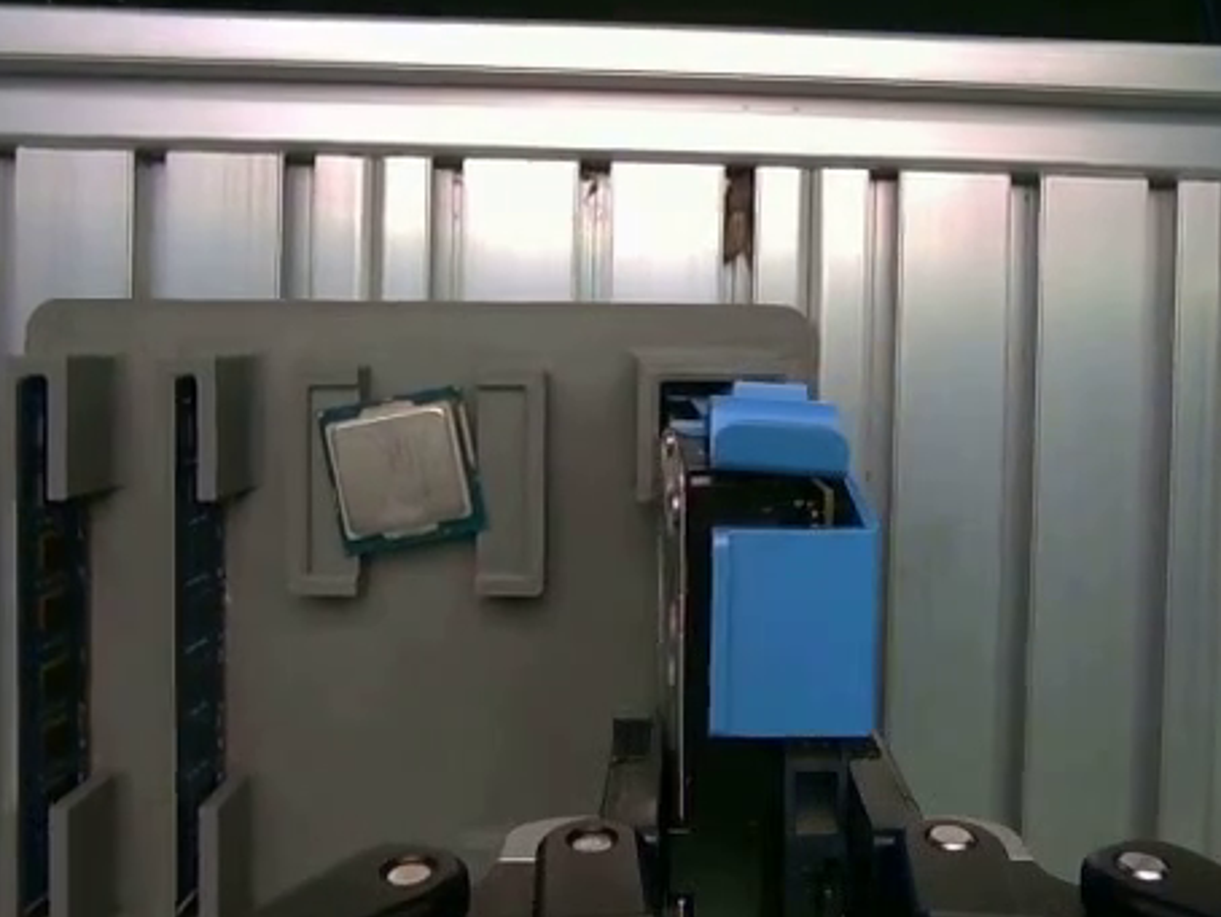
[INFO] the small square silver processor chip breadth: 0.035 m.
